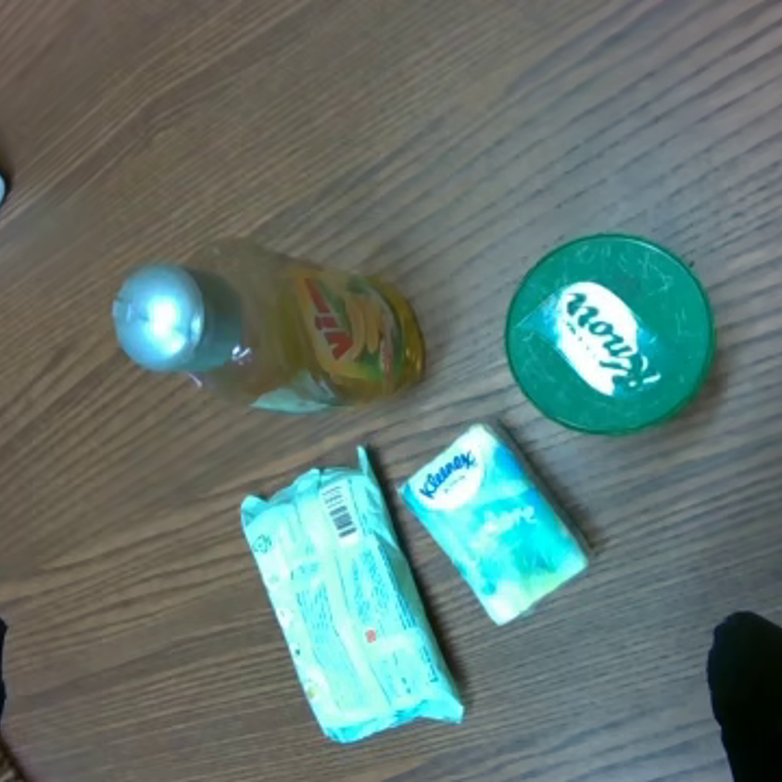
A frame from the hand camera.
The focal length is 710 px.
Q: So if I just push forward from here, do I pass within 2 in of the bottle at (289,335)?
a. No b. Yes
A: b
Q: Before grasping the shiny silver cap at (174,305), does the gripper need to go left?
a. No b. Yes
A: b
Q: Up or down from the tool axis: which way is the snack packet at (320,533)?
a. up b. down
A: b
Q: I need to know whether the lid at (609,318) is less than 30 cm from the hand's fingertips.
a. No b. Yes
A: b
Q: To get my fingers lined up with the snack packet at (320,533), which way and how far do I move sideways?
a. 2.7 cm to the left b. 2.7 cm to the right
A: a
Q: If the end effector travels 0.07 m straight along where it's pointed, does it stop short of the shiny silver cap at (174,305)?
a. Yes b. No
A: a
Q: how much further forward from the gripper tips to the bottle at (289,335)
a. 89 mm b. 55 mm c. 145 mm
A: c
